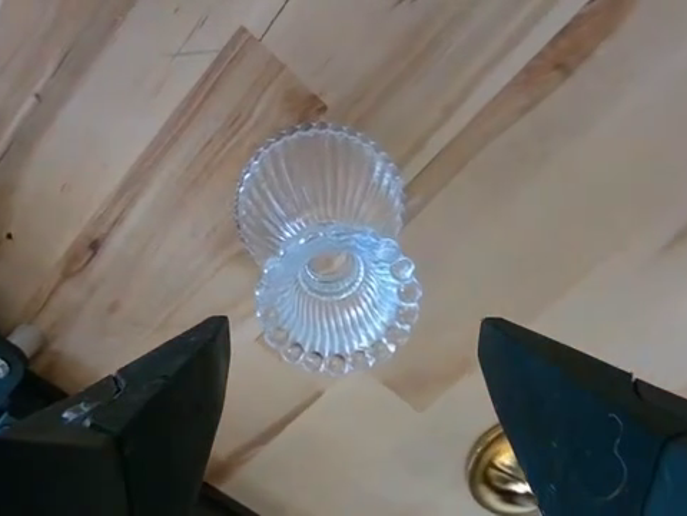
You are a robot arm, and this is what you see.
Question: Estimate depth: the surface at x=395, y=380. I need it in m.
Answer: 0.228 m, roughly.

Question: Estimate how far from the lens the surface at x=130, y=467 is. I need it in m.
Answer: Around 0.060 m.

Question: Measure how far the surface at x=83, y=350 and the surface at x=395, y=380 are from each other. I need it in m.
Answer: Roughly 0.149 m in a straight line.

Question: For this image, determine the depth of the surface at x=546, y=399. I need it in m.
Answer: Approximately 0.081 m.

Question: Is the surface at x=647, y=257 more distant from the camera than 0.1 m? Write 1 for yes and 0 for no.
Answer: 1

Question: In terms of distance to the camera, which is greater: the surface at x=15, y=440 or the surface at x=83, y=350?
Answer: The surface at x=83, y=350 lies farther out.

